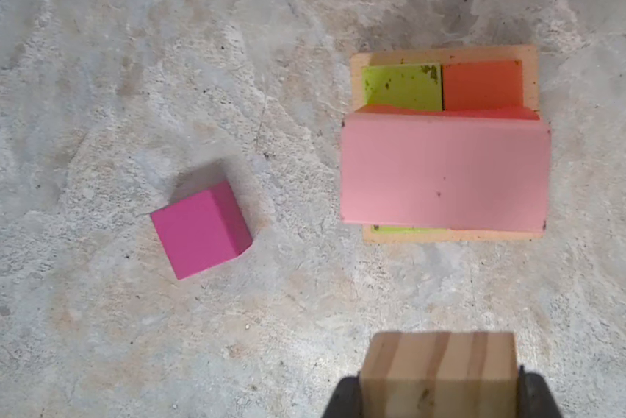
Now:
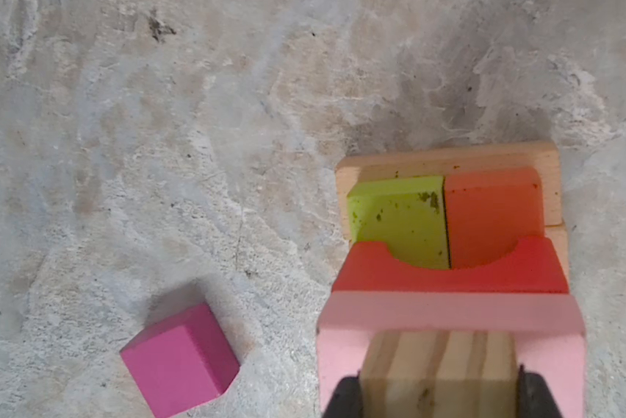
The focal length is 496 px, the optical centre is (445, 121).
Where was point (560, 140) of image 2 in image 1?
[539, 47]
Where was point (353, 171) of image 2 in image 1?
[365, 56]
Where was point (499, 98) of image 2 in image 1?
[489, 8]
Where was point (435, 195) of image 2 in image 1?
[435, 68]
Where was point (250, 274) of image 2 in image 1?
[267, 156]
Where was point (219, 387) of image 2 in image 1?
[235, 249]
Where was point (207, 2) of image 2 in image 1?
out of view
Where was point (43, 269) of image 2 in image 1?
[84, 146]
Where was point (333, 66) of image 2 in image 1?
out of view
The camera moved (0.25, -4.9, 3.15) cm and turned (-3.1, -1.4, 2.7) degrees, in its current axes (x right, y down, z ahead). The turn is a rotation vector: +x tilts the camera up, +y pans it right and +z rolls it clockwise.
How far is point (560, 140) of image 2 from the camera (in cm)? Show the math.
Same point in image 1: (539, 47)
Lens distortion: small
Corrected for the turn = (539, 47) rotated by (3.1, 1.4, -2.7) degrees = (548, 14)
Shift in y = 14 - 140 = -126 px
Pixels from centre = 14 - 121 = -107 px
Depth = (focal length * move down - pixels from centre * move ahead) / shift = (496 * (-4.9) - (-107) * 3.15) / (-126) = (-2430.4 - (-337.05)) / (-126) = -2093.35 / (-126) = 16.6 cm
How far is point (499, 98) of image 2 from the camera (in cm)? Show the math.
Same point in image 1: (489, 8)
Lens distortion: small, but non-square pixels can throw off triangulation
Depth ~ 17.5 cm
